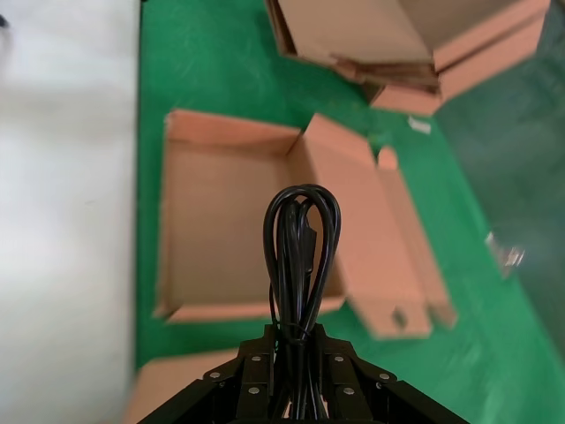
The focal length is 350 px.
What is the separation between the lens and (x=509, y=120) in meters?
2.776

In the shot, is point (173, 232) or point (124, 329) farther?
point (173, 232)

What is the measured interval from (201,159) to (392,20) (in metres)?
0.398

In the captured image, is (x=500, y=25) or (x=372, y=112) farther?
(x=372, y=112)

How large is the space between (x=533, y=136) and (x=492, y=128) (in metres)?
0.500

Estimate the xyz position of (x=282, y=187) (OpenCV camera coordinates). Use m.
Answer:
(-0.002, -0.036, 0.493)

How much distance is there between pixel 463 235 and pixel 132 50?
0.617 meters

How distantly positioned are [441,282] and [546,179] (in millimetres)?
2606

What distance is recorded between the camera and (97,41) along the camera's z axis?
1.674ft

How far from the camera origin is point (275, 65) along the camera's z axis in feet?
2.098

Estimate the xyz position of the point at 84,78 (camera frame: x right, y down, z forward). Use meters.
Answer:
(-0.275, -0.186, 0.470)

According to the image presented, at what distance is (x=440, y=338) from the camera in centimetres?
46.0

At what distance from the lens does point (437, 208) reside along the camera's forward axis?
603mm

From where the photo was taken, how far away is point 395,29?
0.560 meters

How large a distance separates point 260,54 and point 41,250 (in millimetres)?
490

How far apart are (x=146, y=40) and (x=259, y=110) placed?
0.695 feet

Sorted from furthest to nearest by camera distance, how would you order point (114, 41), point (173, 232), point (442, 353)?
point (114, 41) → point (442, 353) → point (173, 232)

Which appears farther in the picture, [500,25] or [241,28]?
[241,28]

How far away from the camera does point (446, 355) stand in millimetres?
450

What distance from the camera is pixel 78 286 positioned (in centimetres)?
33.7

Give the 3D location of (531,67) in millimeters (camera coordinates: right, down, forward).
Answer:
(2613, -1544, 3620)

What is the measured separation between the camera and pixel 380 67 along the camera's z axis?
1.726ft

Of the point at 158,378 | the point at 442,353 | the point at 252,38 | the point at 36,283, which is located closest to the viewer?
the point at 158,378
